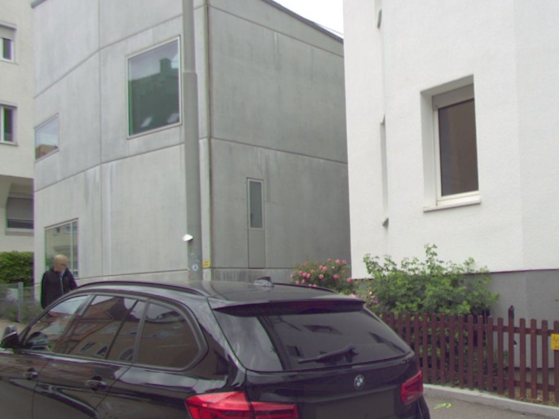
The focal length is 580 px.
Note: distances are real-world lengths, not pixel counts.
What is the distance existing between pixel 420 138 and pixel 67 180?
1316 cm

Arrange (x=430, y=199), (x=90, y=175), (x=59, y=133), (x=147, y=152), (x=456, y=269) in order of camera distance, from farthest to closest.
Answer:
(x=59, y=133) > (x=90, y=175) > (x=147, y=152) > (x=430, y=199) > (x=456, y=269)

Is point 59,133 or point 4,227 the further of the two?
point 4,227

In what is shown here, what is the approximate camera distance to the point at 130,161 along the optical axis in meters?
15.5

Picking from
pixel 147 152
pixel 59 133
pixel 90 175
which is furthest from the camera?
pixel 59 133

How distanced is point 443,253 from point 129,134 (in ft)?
34.6

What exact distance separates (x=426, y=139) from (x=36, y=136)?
16339 mm

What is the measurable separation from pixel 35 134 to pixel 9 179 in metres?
5.49

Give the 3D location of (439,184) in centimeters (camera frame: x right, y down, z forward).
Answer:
(220, -34, 772)

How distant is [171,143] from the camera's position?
14.6 metres

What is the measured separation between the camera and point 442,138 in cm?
779

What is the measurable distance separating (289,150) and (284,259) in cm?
275

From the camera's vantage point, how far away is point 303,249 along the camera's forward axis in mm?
15024

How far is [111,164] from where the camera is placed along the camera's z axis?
52.5ft

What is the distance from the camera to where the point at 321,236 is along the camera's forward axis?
15.5 meters

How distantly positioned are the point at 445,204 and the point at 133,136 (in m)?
10.1

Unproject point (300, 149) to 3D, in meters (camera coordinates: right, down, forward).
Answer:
(0.60, -1.53, 15.39)

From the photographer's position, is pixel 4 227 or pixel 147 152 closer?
pixel 147 152

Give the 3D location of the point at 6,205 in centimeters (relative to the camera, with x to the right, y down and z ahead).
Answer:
(-1115, -5, 2633)

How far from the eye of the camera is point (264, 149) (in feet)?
48.0

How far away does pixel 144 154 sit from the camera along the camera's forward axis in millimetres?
15187

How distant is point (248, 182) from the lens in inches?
561

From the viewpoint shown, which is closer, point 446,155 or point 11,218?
point 446,155
